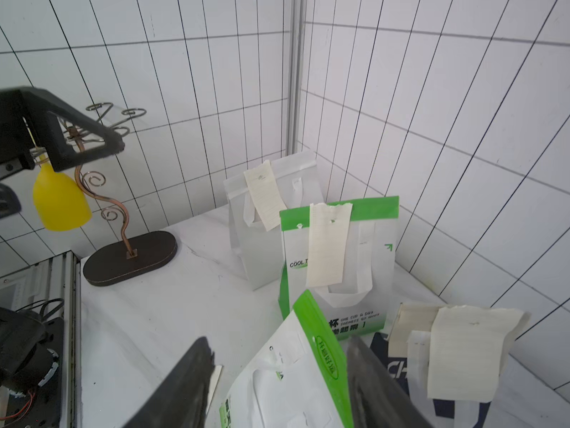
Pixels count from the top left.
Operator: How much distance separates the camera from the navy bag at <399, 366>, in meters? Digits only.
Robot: 0.310
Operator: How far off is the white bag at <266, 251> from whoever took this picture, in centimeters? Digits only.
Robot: 54.1
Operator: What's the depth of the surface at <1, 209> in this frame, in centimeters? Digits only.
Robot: 12.8
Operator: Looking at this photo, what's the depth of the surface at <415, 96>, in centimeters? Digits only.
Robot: 49.0
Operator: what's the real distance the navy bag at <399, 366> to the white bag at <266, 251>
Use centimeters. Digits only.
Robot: 31.6
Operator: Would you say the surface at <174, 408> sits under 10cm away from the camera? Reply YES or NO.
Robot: YES
